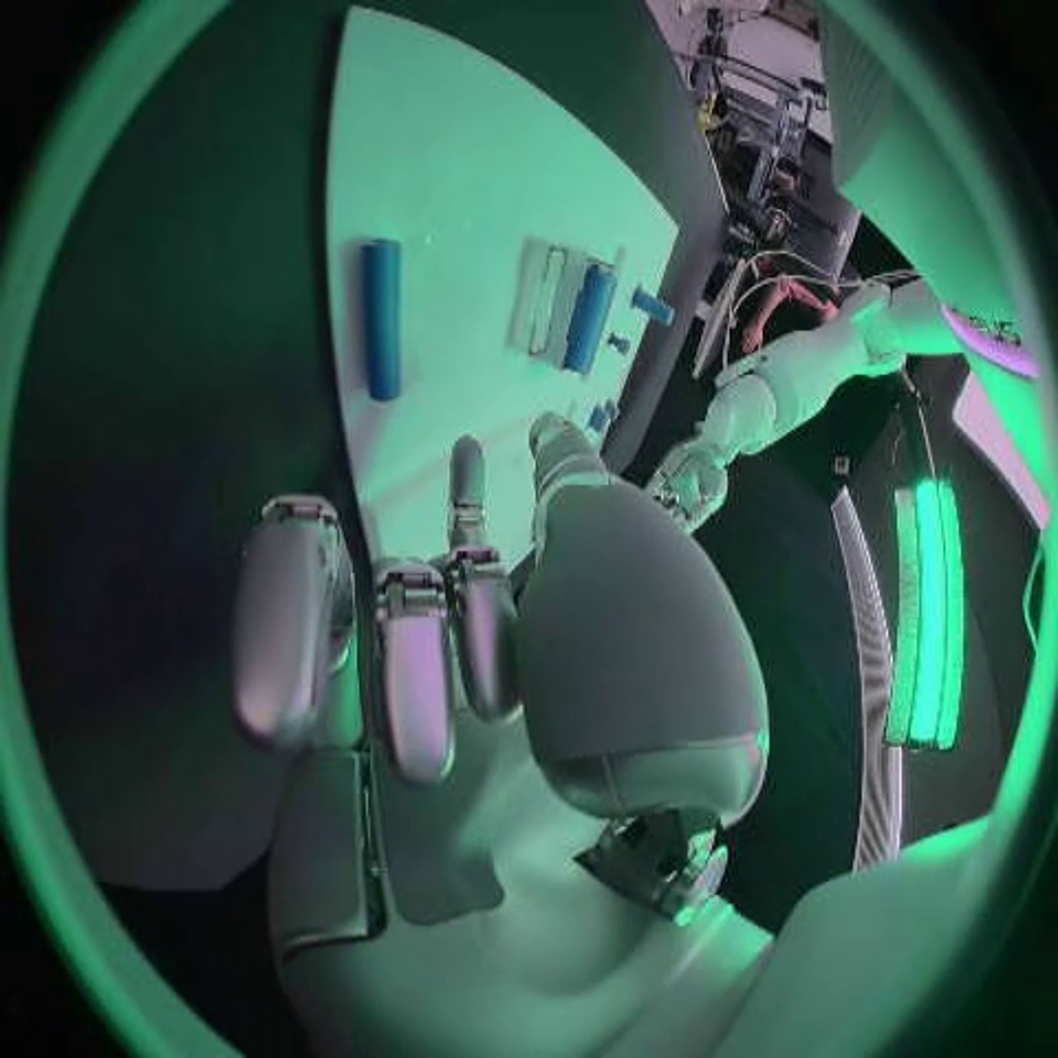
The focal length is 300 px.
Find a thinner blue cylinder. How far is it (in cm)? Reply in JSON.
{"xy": [380, 258], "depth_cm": 7.9}
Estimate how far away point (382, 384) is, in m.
0.107
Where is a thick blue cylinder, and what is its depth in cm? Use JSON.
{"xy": [594, 303], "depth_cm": 17.3}
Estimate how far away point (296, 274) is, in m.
0.070
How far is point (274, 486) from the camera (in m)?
0.102
